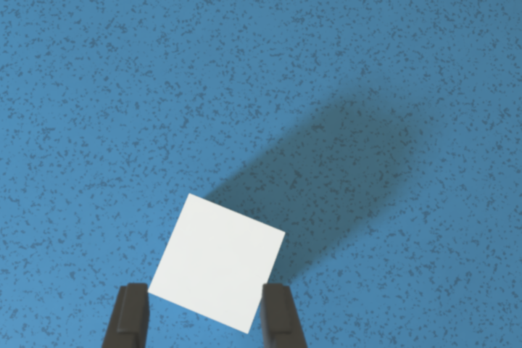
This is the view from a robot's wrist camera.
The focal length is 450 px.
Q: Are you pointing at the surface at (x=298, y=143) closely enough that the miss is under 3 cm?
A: No.
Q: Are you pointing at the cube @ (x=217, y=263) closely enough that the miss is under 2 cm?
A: No.
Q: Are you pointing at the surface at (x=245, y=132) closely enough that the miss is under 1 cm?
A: No.
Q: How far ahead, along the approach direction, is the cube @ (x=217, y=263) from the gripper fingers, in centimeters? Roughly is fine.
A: Approximately 6 cm.
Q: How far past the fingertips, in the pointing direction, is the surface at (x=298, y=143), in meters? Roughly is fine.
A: Looks like 0.14 m.
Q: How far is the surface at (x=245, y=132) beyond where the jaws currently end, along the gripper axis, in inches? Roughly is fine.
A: It's 6 in.
